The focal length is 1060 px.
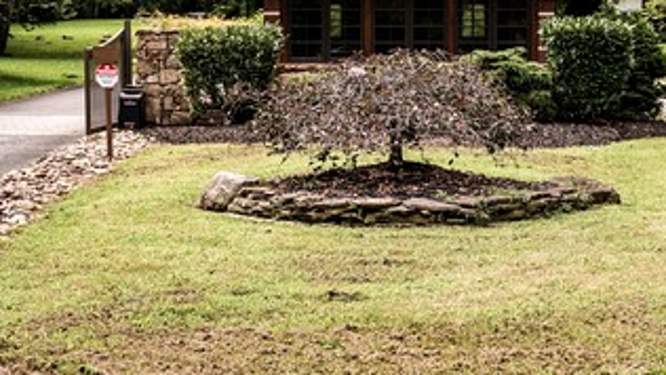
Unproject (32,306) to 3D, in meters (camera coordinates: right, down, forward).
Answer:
(-1.92, 0.76, 7.06)

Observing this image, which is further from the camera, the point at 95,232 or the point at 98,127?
the point at 98,127

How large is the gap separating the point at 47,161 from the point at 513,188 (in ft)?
21.2

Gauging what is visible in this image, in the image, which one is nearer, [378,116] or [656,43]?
[378,116]

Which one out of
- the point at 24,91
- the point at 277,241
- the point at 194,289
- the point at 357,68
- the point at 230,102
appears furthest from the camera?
the point at 24,91

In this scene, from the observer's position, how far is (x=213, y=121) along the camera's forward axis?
56.4 ft

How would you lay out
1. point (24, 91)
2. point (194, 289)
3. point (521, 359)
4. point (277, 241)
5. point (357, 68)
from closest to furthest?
point (521, 359)
point (194, 289)
point (277, 241)
point (357, 68)
point (24, 91)

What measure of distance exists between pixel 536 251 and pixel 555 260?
348 mm

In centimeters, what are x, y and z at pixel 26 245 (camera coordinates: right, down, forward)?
(-250, 47, 898)

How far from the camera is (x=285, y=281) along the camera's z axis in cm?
763

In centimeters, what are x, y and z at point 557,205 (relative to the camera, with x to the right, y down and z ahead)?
(219, 17, 1022)

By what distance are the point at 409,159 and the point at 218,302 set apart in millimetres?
6183

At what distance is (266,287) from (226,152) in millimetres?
7010

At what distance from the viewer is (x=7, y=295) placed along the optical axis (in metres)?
7.36

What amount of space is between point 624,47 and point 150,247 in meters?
10.6

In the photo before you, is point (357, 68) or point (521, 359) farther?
point (357, 68)

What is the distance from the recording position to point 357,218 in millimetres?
9839

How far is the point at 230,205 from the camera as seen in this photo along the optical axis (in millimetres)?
10391

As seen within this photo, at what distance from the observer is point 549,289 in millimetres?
7274

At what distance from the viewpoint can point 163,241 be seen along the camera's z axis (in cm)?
898

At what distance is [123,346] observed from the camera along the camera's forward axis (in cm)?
620

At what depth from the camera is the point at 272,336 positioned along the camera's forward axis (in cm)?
635

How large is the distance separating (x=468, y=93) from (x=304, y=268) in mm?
3426
